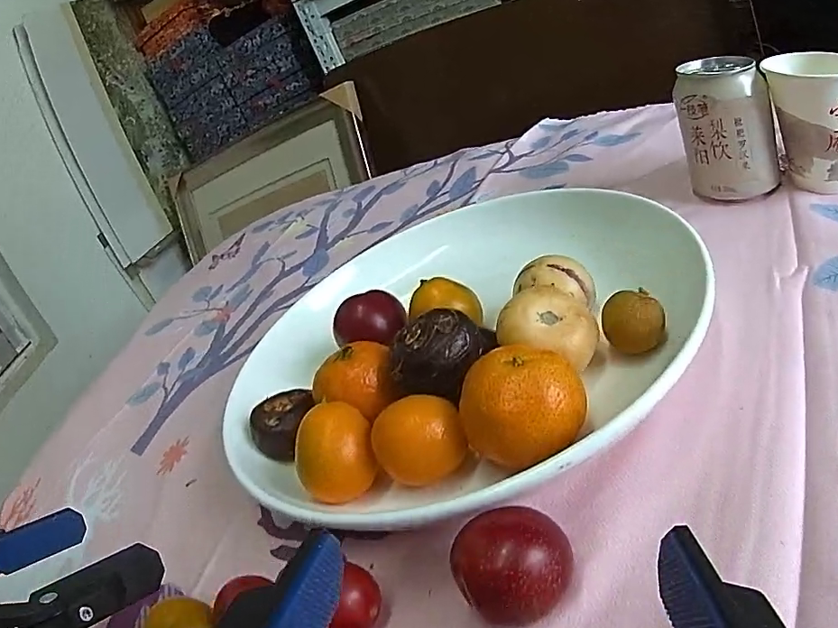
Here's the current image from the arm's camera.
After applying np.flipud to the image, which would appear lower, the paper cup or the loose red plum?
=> the paper cup
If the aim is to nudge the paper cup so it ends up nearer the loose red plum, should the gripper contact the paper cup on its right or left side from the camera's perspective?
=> right
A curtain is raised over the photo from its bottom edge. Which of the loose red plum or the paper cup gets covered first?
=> the loose red plum
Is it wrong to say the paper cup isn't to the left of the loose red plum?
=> no
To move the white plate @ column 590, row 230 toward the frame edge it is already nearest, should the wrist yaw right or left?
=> left
